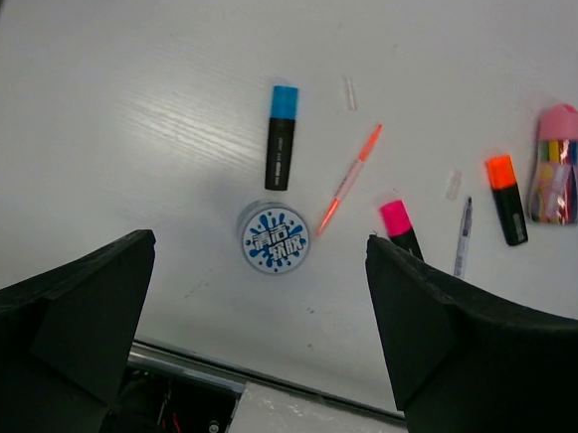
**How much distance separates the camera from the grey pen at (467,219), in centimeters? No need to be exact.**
44 cm

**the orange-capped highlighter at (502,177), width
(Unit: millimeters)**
26 mm

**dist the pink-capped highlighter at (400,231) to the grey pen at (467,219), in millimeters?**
89 mm

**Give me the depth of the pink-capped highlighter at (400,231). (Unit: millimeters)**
417 mm

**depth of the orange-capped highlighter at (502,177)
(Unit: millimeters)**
429 mm

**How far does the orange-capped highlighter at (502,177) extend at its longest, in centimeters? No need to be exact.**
10 cm

